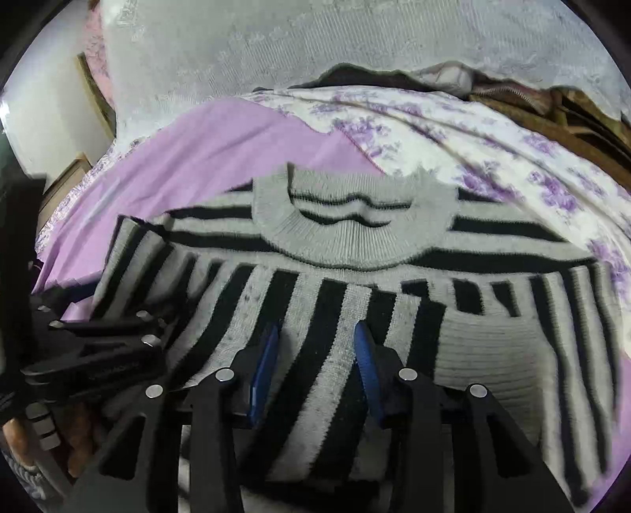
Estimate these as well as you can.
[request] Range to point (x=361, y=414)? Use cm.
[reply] It's roughly 9.0 centimeters from the lens.
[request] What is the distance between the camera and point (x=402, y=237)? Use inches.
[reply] It's roughly 5.7 inches from the lens.
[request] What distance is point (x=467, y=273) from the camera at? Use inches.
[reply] It's 4.8 inches away.
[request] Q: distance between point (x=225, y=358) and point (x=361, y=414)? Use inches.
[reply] roughly 2.8 inches
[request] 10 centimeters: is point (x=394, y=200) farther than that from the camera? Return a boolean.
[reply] true
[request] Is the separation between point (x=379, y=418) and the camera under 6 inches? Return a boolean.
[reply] true
